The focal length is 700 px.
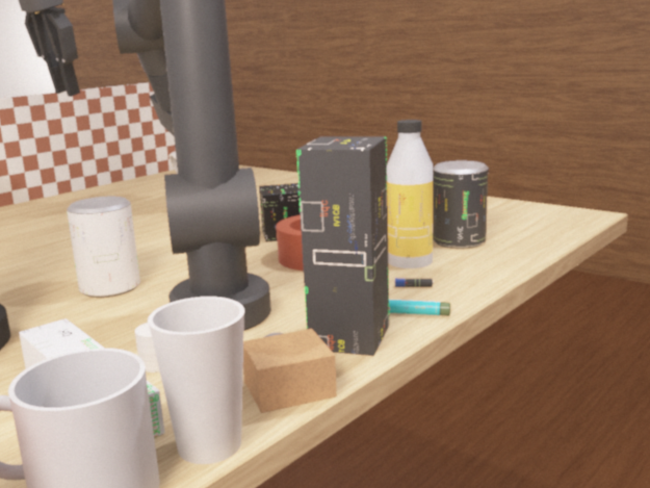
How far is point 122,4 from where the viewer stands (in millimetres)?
1001

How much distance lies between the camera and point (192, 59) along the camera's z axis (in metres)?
0.670

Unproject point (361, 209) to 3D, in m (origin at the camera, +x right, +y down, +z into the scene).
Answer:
(0.032, -0.030, 0.616)

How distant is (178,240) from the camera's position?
0.692 m

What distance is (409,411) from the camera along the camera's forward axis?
1.949 m

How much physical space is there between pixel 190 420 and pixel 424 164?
48.3 cm

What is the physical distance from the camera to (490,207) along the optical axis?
3.835 feet

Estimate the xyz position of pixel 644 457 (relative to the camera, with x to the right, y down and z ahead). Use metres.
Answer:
(0.774, 0.517, 1.707)

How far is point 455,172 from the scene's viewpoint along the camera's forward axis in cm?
92.8

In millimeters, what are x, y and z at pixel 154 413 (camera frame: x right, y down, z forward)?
(-131, 130, 531)

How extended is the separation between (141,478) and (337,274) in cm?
26.3

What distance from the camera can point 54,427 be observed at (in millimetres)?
411

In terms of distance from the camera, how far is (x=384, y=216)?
671 mm

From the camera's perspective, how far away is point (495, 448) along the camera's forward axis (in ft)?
5.782

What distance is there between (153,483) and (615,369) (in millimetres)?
1957
